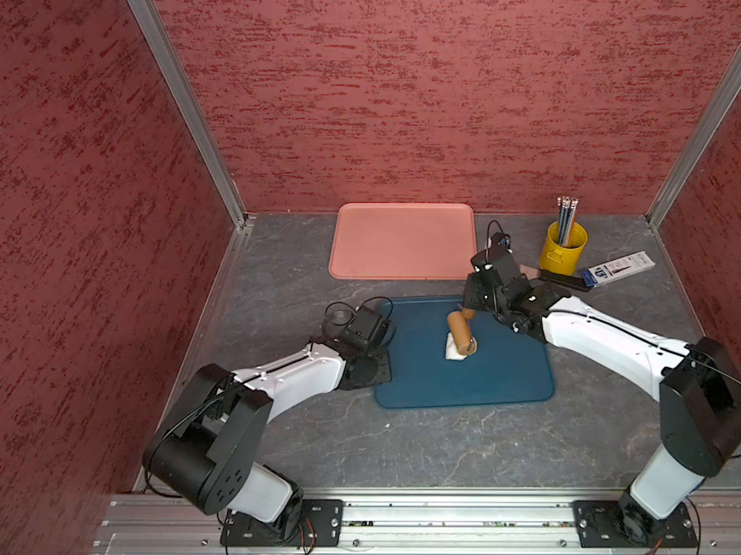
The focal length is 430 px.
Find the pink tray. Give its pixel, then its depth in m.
(378, 240), 1.176 m
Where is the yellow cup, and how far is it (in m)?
(555, 258), 1.042 m
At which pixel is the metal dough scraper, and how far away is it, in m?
(550, 277), 1.078 m
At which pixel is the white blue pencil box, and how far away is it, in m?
(600, 273), 1.095 m
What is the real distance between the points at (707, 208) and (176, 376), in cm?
130.2
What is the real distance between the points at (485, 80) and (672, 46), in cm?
38.9
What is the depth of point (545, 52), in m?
0.907
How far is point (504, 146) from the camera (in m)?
1.093
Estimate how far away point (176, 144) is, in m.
0.972
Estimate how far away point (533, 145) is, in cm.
109.3
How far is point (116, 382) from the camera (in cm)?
78.2
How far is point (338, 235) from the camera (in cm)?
117.9
